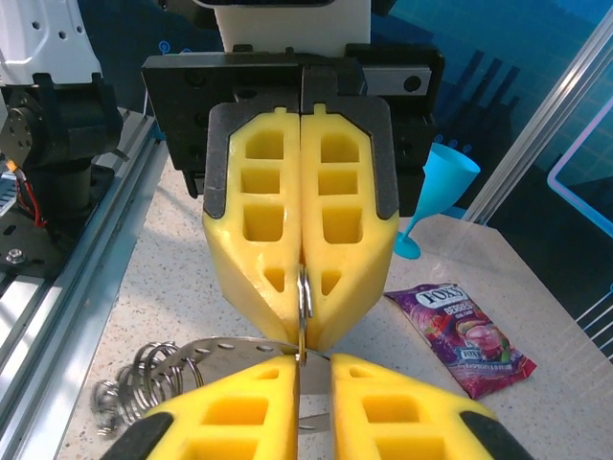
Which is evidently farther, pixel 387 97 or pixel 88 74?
pixel 88 74

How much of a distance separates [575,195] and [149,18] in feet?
2.621

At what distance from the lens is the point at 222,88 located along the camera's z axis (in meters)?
0.122

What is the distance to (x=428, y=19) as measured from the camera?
0.634 metres

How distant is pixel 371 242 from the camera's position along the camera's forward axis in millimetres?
93

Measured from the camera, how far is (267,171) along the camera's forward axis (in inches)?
4.03

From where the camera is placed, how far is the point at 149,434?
0.190 feet

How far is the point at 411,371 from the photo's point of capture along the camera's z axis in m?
0.412

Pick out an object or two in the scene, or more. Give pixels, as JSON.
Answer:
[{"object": "keyring", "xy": [304, 298]}, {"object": "curly wire coil", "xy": [145, 382]}]

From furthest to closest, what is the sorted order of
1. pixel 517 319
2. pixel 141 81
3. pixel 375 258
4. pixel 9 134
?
pixel 141 81, pixel 517 319, pixel 9 134, pixel 375 258

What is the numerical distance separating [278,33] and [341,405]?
0.380ft

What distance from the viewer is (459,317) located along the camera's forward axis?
18.45 inches

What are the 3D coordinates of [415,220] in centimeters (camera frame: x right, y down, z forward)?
(17.1, -2.1, 59.7)

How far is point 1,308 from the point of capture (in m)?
0.305

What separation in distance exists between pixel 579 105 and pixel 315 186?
85.2cm

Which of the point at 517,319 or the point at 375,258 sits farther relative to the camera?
the point at 517,319

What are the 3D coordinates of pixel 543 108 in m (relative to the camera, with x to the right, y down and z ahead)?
(0.473, -0.251, 0.744)

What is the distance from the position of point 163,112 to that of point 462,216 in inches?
34.07
